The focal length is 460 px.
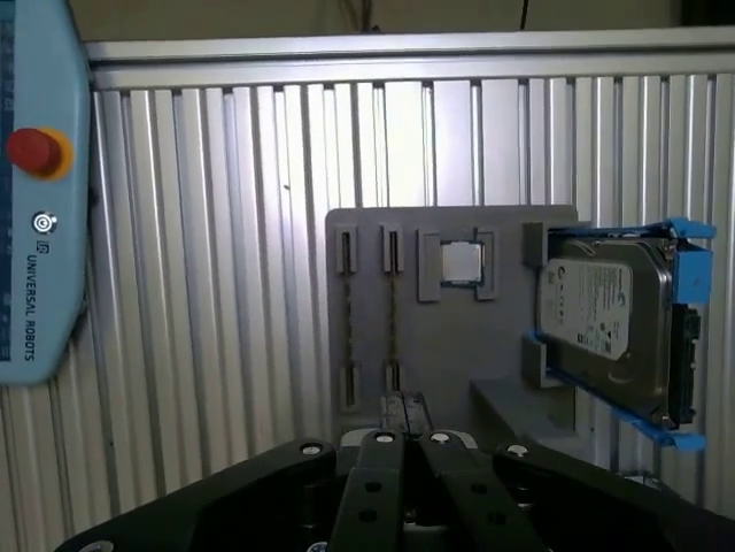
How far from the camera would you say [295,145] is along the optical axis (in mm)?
363

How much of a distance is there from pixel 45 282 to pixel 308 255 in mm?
195

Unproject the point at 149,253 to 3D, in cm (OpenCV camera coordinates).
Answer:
(-17.7, -2.3, 36.5)

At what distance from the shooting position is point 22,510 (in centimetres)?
38.3

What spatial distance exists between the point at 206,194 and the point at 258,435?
0.204 m

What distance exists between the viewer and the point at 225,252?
1.208 ft

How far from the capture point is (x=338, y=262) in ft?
1.130

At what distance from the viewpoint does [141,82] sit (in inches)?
13.82

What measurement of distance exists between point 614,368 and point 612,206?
0.168m

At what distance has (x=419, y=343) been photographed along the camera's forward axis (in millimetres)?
375

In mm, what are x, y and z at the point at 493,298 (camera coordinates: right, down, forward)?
(100, 14, 365)

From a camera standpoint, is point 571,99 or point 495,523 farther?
point 571,99

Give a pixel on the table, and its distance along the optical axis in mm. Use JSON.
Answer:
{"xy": [207, 288], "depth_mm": 370}

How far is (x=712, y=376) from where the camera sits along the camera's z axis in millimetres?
398

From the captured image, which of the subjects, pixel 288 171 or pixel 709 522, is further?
pixel 288 171

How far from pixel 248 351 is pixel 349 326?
3.44 inches

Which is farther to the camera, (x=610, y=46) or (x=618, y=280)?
(x=610, y=46)

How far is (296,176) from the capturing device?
36.5cm
